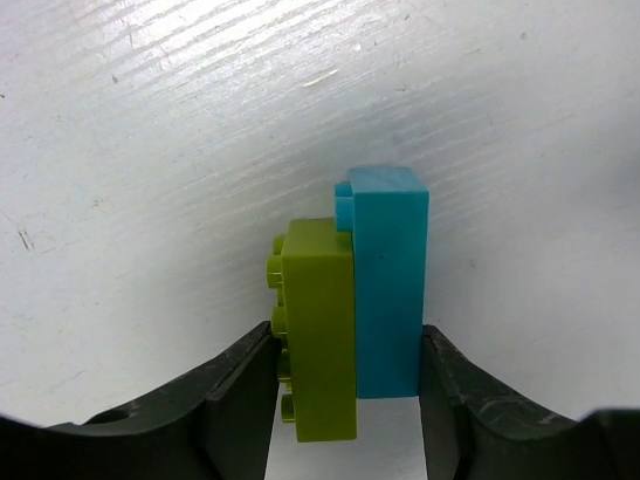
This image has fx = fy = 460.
Is the lime green lego located at (x=310, y=264) slimmer than 5 centimeters?
Answer: yep
What 3D move in camera directions (left/right, up/down, forward/back) takes the cyan lego located at (x=383, y=201) to the position of the lime green lego located at (x=310, y=264)? Use cm. Round it.
Answer: 2 centimeters left, 2 centimeters down, 0 centimeters forward
